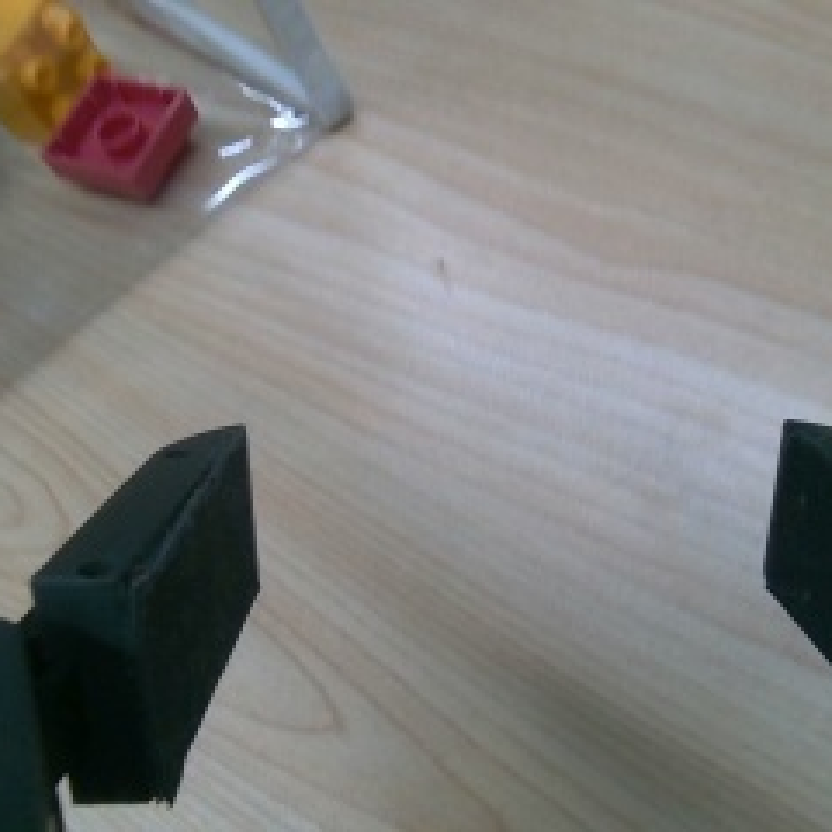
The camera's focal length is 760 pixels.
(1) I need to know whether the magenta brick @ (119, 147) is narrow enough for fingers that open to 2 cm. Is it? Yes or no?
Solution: No.
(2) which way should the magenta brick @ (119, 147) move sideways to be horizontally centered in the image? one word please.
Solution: right
